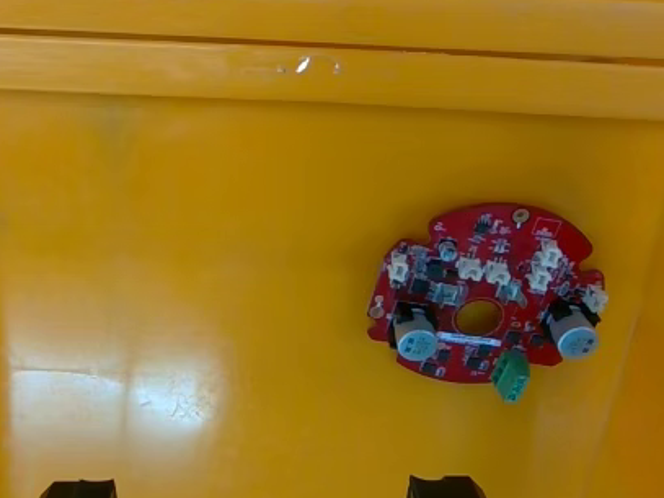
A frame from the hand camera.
the board at x=485, y=294 - width - 8.7 cm
